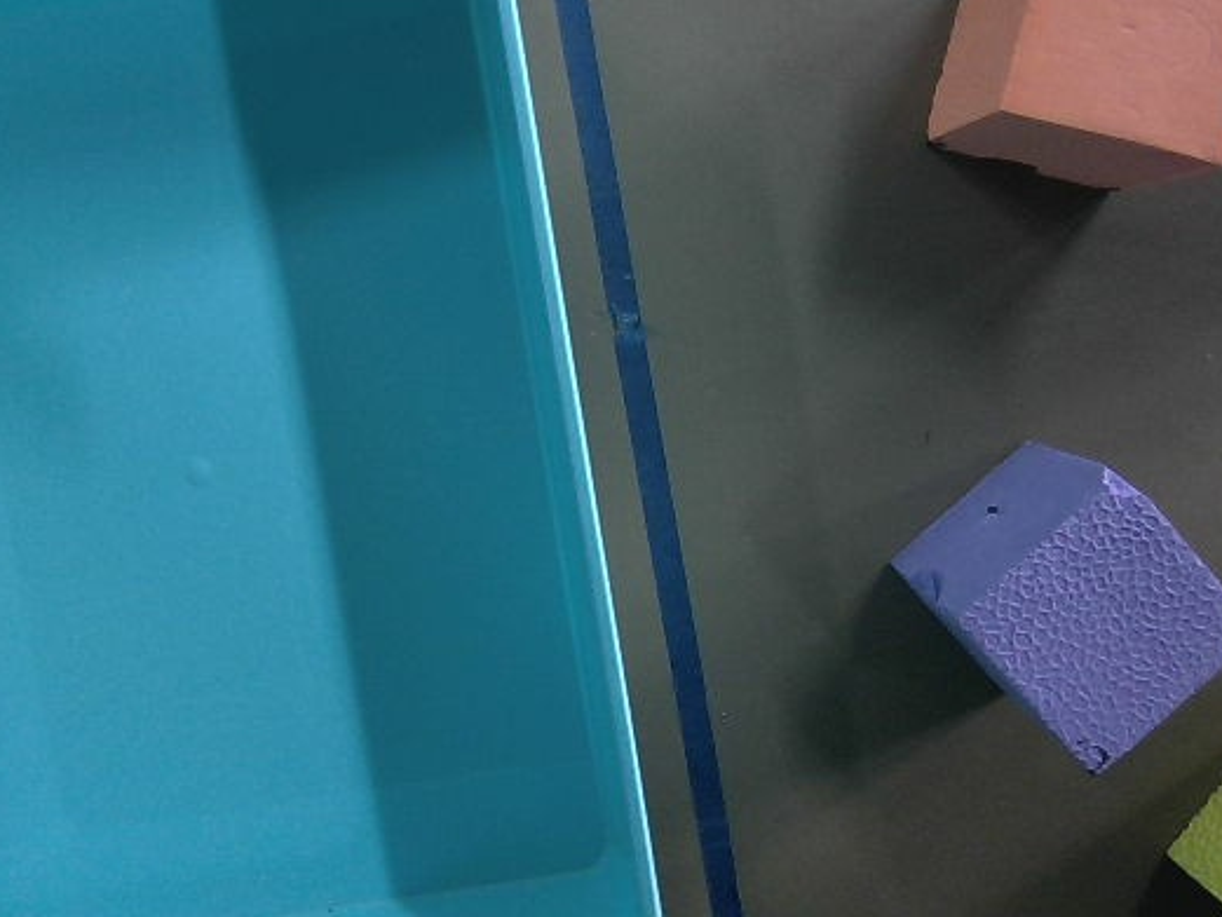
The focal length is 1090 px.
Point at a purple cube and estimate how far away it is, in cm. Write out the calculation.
Position in the image: (1073, 601)
Opposite edges: (988, 676), (1166, 516)
Apparent size = sqrt((1166 - 988)^2 + (676 - 516)^2) = 239 px
Real size: about 6.4 cm
Depth = focal length * real size / apparent size = 1090 * 6.4 / 239 = 29.2 cm
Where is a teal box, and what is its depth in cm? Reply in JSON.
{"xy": [186, 378], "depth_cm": 34.6}
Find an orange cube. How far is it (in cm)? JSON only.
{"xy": [1112, 26], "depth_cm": 28.5}
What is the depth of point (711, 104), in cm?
34.2
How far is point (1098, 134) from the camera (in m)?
0.286
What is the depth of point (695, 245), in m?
0.346
